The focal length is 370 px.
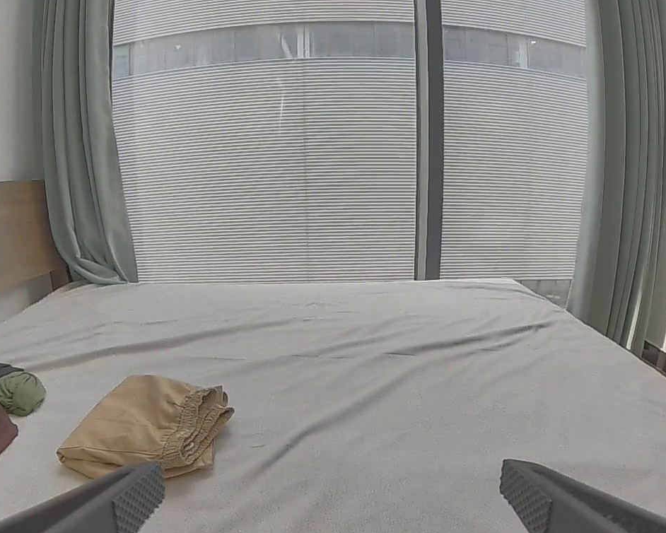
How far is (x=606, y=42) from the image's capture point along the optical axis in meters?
1.20

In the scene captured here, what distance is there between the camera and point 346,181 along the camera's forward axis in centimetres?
155.7

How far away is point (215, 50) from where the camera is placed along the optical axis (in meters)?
1.43

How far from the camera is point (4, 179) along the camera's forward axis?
43.44 inches

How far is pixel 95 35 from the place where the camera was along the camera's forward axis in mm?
1205

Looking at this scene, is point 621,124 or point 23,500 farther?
point 621,124

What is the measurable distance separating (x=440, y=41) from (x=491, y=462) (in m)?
1.47

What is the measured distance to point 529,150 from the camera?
140.8 centimetres

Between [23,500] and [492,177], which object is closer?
[23,500]

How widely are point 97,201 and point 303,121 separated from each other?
93.5 cm

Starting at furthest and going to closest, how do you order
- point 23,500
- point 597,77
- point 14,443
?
point 597,77 → point 14,443 → point 23,500

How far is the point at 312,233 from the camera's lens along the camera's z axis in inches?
62.70

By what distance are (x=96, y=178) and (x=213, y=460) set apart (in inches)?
52.59

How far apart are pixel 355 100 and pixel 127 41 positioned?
1.09 meters

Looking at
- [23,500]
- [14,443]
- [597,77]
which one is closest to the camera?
[23,500]

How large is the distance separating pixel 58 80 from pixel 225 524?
1682 millimetres

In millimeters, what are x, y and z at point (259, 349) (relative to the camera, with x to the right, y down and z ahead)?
(-179, 200, 863)

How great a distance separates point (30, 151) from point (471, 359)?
179.6cm

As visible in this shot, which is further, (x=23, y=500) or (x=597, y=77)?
(x=597, y=77)

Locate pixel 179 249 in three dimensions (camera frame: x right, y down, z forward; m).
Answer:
(-0.693, -0.082, 1.587)

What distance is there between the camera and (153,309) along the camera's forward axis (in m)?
1.15

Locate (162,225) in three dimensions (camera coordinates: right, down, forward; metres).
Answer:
(-0.773, -0.192, 1.567)

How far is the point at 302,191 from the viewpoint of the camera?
5.116 feet
